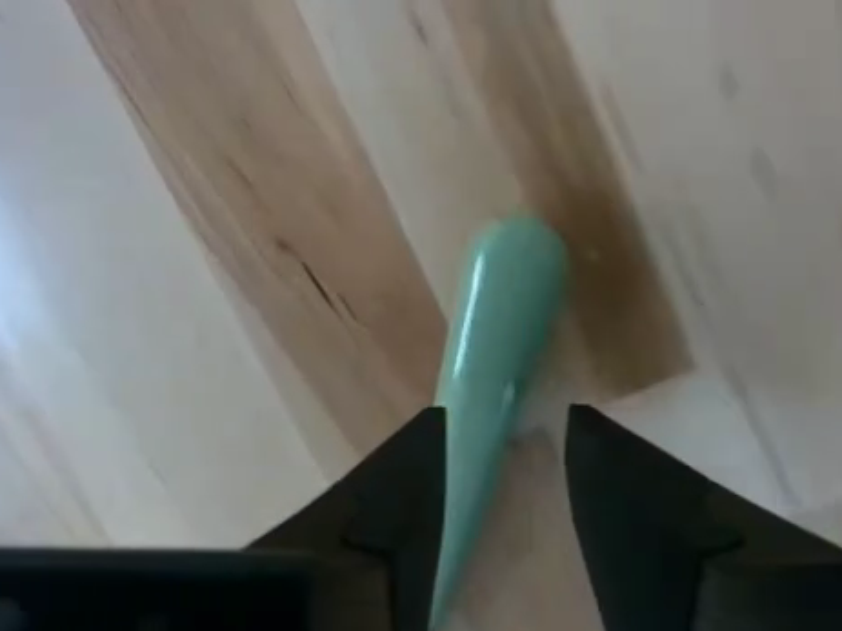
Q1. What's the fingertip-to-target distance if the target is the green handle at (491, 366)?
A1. Roughly 14 mm

